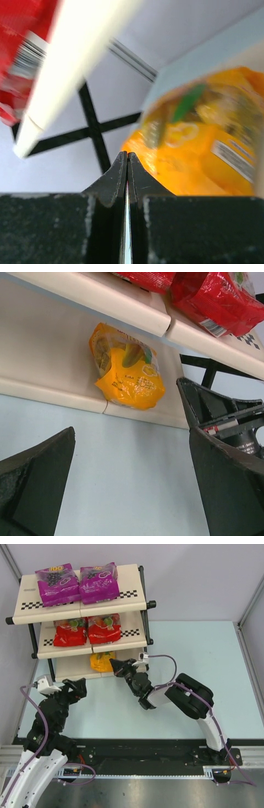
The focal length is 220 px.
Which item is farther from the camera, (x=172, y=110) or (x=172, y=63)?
(x=172, y=63)

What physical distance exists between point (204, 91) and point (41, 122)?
15.5cm

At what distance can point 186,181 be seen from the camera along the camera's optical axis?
0.591 ft

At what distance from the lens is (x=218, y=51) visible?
447mm

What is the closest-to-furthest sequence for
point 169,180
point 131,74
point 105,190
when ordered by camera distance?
point 105,190 → point 169,180 → point 131,74

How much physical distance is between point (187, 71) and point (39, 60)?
17.77 inches

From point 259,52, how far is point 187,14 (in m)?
0.246

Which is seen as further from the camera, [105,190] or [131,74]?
[131,74]

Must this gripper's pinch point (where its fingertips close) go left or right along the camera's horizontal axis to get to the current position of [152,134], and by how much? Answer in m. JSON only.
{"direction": "right", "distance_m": 0.026}

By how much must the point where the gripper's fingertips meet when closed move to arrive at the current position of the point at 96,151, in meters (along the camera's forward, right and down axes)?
(0.307, -0.072, 0.025)

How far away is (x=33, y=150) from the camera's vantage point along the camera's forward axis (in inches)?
15.31

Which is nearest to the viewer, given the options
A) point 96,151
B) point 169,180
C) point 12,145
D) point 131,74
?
point 169,180

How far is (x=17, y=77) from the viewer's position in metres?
0.146

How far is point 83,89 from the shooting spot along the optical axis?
1.548ft

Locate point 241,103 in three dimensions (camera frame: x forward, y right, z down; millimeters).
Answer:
(200, 103, -27)

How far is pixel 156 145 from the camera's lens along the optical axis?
0.724 ft

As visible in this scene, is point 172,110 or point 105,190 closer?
point 105,190

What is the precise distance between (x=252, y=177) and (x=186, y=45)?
0.460 metres

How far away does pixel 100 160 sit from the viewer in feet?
1.497

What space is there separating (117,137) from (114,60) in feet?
0.827

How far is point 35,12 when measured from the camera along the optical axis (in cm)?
9.7

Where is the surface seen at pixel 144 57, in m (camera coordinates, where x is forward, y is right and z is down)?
(0.660, 0.037, -0.232)

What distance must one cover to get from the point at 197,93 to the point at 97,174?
44.5 centimetres

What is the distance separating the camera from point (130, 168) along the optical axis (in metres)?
0.110

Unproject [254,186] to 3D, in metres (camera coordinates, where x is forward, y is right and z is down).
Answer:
(0.199, 0.115, 0.051)

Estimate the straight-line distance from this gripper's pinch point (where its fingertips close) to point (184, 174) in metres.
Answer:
0.063

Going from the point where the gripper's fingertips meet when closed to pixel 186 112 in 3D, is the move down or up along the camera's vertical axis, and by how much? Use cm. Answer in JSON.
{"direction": "up", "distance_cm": 3.6}
